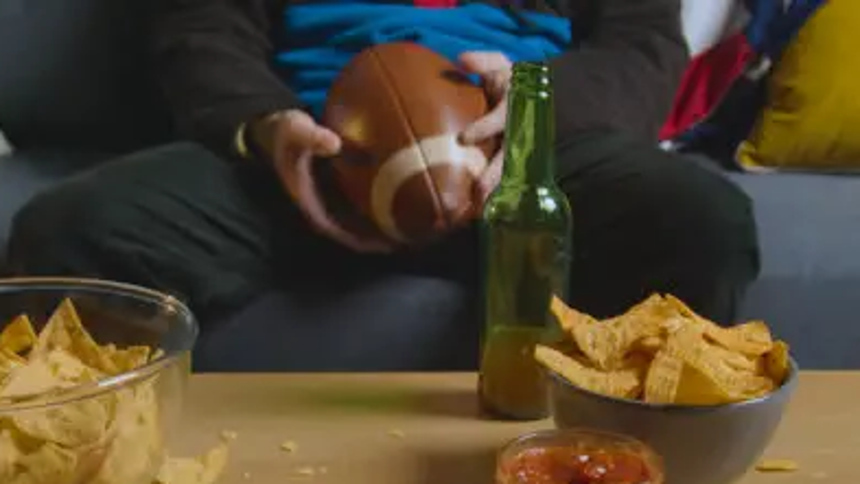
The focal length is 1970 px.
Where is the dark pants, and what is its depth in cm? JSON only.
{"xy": [274, 246], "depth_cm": 186.0}
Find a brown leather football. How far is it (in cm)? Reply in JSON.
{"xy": [405, 141], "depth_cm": 166.9}
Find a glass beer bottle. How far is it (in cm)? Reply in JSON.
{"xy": [524, 257], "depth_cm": 143.3}
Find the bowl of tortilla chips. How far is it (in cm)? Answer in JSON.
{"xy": [675, 390], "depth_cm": 125.8}
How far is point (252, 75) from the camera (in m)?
1.983
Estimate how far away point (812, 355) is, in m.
1.899
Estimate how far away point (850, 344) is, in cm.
189.3
